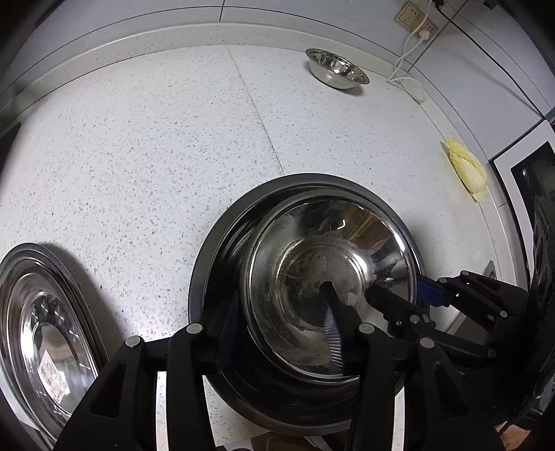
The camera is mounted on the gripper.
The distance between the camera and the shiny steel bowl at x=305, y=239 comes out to one hundred fifty-one millimetres.
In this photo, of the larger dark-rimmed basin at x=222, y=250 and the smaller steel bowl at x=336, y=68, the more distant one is the smaller steel bowl.
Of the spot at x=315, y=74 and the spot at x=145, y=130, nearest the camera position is the spot at x=145, y=130.
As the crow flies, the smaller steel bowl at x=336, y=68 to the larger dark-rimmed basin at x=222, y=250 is four hundred nine millimetres.
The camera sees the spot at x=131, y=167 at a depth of one hundred sixty-nine millimetres.
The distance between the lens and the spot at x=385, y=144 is two hundred ninety-one millimetres.
